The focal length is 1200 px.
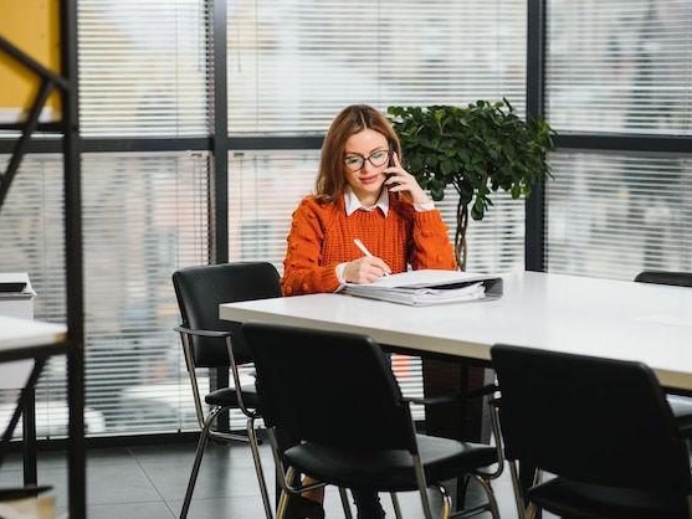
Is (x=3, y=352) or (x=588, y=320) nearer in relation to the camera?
(x=3, y=352)

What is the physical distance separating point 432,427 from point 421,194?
50.1 inches

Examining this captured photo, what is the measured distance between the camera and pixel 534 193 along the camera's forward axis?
18.0 ft

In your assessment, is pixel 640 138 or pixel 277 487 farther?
pixel 640 138

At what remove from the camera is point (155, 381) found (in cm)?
523

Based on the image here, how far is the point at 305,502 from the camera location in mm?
3642

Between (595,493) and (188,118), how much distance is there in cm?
310

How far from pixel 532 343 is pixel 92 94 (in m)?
2.89

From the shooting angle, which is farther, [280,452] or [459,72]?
[459,72]

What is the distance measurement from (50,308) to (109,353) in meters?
0.32

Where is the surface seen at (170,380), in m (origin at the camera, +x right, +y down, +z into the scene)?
(-0.77, 0.53, 5.25)

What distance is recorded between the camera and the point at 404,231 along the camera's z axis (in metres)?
3.97

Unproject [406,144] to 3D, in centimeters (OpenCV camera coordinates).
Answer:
(24, -45, 470)

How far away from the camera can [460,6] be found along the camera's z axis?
5.39m

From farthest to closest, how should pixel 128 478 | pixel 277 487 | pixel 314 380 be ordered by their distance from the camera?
pixel 128 478, pixel 277 487, pixel 314 380

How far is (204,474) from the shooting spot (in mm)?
4737

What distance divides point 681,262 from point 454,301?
193 cm

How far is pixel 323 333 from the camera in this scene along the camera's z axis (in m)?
2.62

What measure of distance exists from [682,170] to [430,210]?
156 cm

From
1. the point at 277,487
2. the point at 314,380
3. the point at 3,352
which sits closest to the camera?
the point at 3,352

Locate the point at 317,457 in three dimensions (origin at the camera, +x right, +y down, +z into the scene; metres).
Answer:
(-0.07, 0.48, 2.90)

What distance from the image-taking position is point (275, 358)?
2.79m

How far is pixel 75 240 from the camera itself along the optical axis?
153 cm
